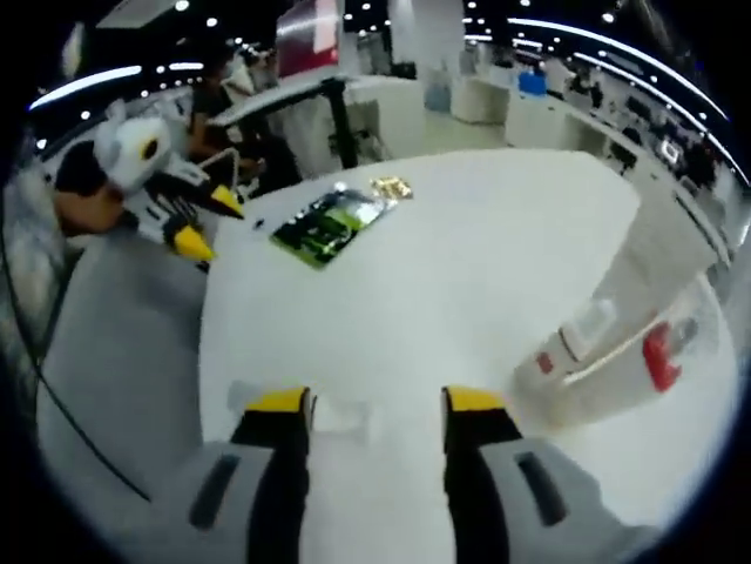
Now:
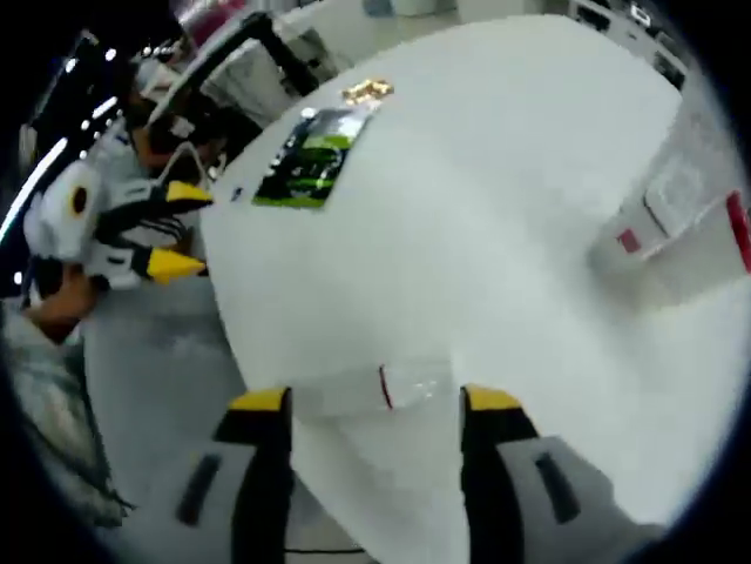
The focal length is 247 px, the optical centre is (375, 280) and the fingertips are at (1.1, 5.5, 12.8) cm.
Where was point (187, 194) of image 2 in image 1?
[226, 201]
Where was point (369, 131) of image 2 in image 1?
[380, 223]
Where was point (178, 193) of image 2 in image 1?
[221, 196]
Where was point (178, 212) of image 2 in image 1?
[209, 208]
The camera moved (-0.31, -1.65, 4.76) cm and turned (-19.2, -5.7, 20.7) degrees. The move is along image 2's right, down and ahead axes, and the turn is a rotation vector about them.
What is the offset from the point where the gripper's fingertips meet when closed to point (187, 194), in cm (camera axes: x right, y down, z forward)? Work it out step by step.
Same point in image 1: (226, 201)
Lens distortion: too large to triangulate
Depth by eye ≈ 16.1 cm
Right of the camera ≈ -16.8 cm
Down from the camera ≈ -7.6 cm
Offset = (right, down, depth) - fingertips = (-16.8, -7.6, 16.1) - (1.1, 5.5, 12.8) = (-17.9, -13.1, 3.3) cm
Between the fingers? no
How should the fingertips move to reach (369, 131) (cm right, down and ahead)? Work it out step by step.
Same point in image 1: (380, 223)
Lens distortion: too large to triangulate
Depth by eye ≈ 23.0 cm
Right of the camera ≈ -0.7 cm
Down from the camera ≈ -16.0 cm
Offset = (right, down, depth) - fingertips = (-0.7, -16.0, 23.0) - (1.1, 5.5, 12.8) = (-1.8, -21.5, 10.2) cm
Between the fingers? no
